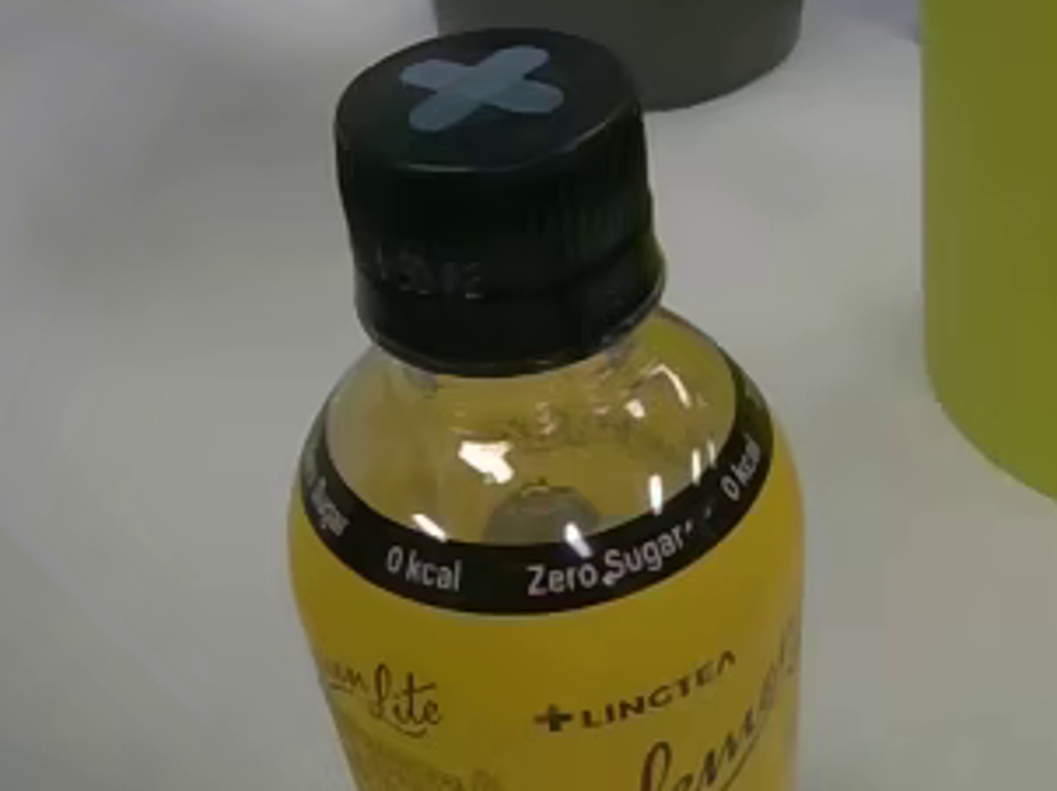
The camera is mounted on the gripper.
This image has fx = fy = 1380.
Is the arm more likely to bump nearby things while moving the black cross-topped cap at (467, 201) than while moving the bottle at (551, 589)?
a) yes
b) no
b)
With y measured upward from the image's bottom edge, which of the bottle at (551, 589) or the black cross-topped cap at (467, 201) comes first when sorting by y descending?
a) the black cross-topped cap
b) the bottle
a)
